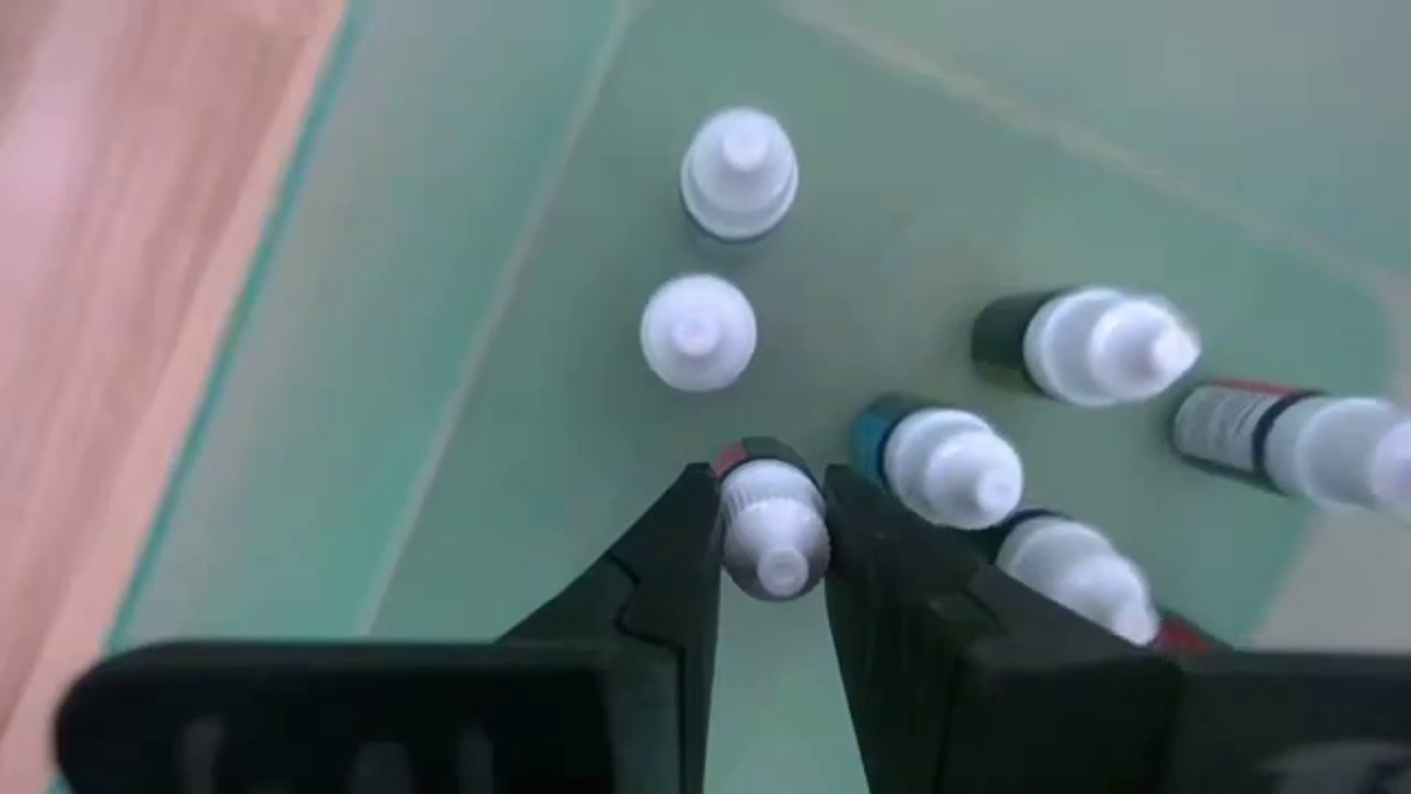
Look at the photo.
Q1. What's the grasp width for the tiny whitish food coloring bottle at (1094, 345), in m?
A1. About 0.019 m.

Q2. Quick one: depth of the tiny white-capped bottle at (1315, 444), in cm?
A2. About 11.1 cm.

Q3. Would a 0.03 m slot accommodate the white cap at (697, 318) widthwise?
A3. Yes.

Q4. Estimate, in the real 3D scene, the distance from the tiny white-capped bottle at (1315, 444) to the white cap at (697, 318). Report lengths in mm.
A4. About 99 mm.

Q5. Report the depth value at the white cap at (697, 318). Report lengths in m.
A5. About 0.101 m.

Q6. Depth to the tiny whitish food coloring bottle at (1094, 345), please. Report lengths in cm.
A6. About 10.4 cm.

